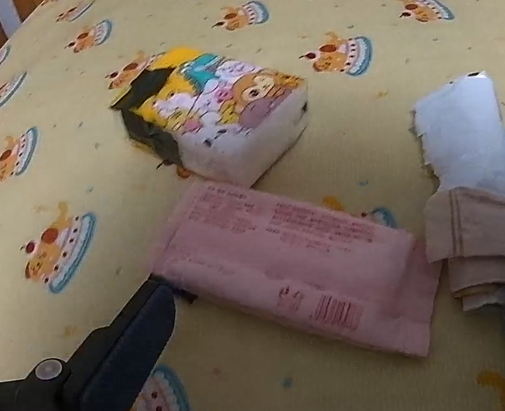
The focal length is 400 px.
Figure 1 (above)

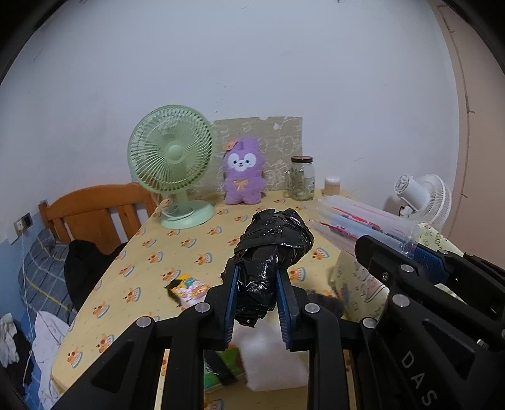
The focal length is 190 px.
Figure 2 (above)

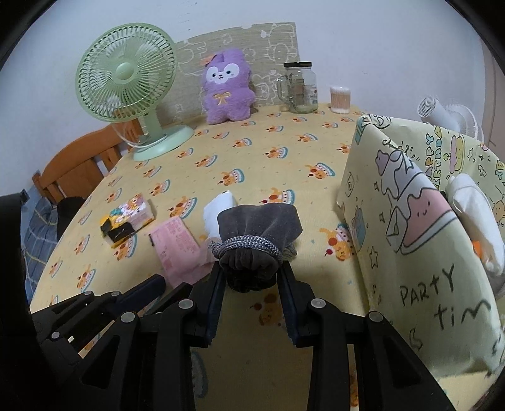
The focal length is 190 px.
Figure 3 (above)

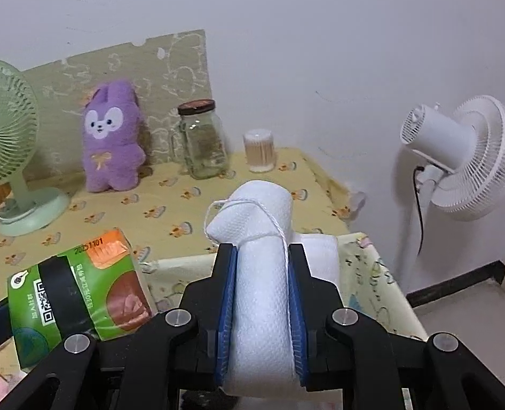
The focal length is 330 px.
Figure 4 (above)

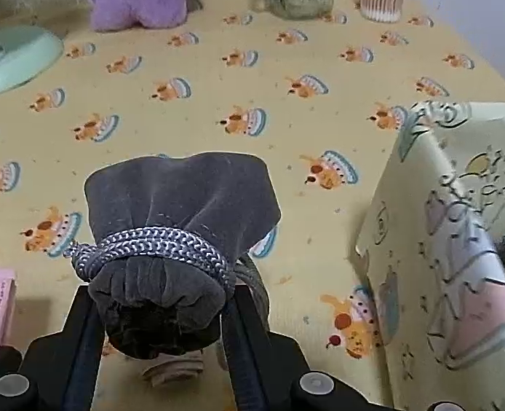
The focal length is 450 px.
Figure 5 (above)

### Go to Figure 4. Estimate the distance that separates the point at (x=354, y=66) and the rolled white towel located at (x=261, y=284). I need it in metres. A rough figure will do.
Somewhere around 0.70 m.

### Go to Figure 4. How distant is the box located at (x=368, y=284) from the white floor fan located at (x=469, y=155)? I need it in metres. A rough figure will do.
0.53 m or so.

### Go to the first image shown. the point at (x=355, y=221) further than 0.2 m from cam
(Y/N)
N

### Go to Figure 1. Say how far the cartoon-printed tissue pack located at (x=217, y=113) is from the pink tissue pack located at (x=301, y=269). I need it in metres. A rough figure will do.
0.07 m

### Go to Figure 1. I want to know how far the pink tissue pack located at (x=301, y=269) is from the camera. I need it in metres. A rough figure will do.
Close to 0.12 m.

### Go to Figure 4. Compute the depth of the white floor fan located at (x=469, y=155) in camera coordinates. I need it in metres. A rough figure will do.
Somewhere near 0.58 m.

